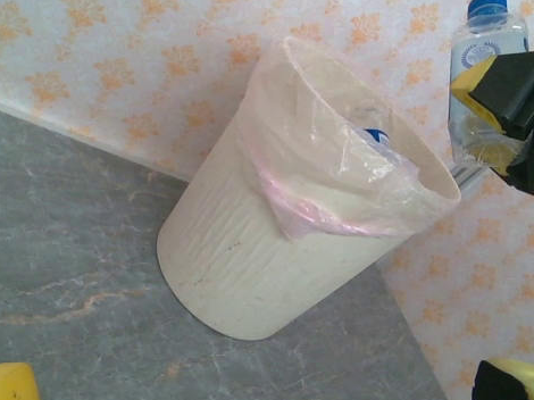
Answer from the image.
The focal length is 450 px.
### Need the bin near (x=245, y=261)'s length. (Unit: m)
0.380 meters.

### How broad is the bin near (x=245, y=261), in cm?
21.4 centimeters.

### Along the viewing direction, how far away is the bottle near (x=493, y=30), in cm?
39.2 centimeters.

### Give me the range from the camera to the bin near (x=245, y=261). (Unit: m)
0.483 meters.

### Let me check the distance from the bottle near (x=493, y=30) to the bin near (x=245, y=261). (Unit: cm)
31.9 centimeters.

